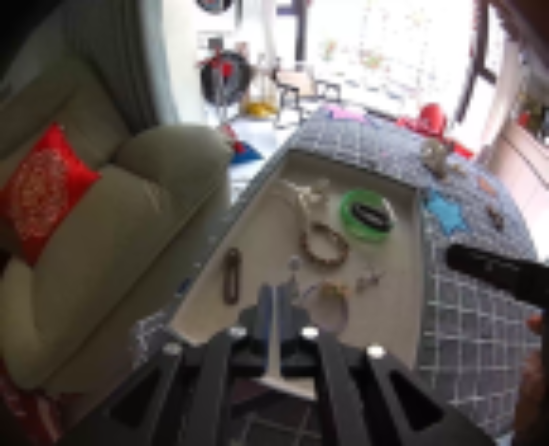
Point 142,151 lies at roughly 522 mm from the camera.
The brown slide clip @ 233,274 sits 211 mm from the camera.
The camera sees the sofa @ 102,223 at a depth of 376 mm.
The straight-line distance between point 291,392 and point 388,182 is 296 mm.
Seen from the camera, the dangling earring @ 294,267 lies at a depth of 195 mm.
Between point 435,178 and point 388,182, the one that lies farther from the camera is point 435,178.
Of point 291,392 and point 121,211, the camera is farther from point 121,211.
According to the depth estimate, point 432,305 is 188 mm from the camera.
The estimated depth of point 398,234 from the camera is 249 mm.
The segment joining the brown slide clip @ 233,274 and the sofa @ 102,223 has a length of 408 mm.
